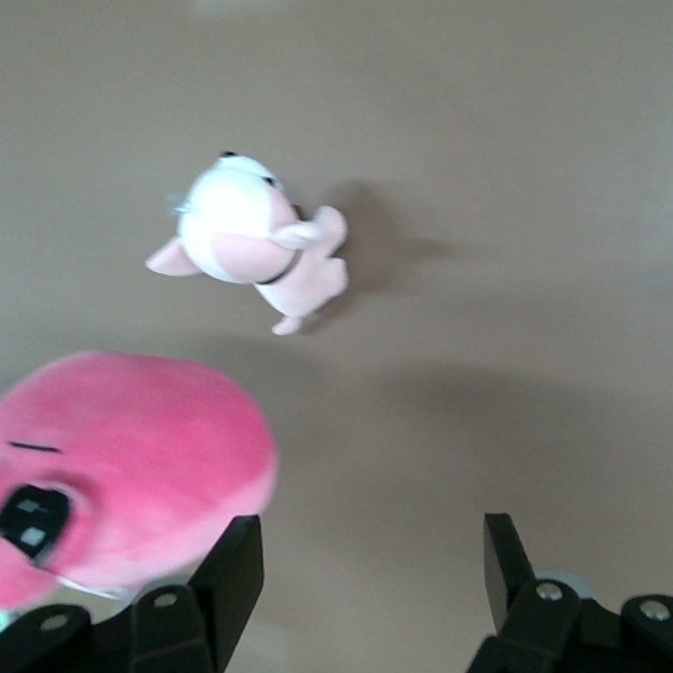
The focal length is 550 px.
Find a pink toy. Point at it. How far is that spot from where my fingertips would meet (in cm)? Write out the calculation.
Where the fingertips would meet: pixel (371, 535), depth ≈ 16.4 cm
Pink toy: pixel (117, 462), depth ≈ 27.3 cm
Forward = object depth − fingertip depth = 27.3 − 16.4 = 10.9 cm
Right of the fingertips ≈ -13.5 cm
Down from the fingertips ≈ 0.3 cm
Straight-line distance = √(forward² + right² + down²) = √(10.9² + (-13.5)² + 0.3²) = 17.4 cm
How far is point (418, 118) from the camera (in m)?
0.553
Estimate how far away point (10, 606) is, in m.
0.226
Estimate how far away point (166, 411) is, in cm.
29.9
